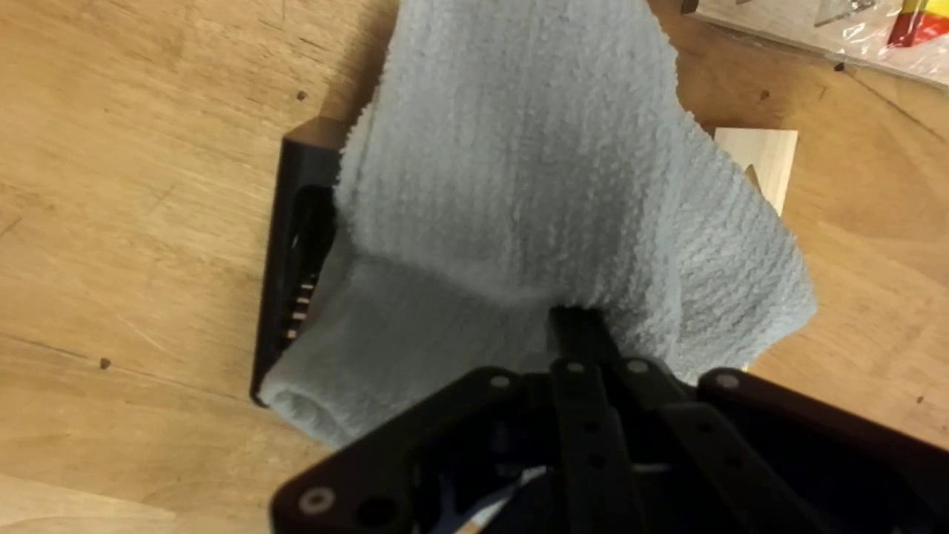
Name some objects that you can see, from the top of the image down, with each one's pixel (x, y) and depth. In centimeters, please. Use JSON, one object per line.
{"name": "light wooden block", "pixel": [861, 37], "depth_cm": 28.7}
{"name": "light wooden block", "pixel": [771, 153], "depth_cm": 30.0}

